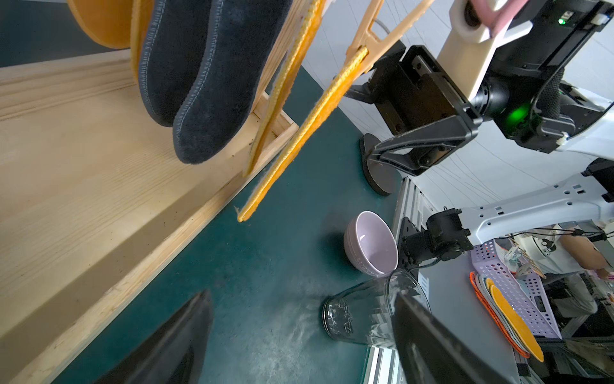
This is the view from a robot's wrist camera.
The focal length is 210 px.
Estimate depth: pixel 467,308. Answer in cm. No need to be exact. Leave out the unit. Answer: 59
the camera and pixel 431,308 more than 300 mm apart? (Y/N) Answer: Y.
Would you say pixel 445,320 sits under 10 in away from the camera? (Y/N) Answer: N.
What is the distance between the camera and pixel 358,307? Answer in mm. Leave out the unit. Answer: 281
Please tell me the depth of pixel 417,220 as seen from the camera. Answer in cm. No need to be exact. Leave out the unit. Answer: 66
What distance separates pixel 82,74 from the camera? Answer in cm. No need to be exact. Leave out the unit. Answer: 26
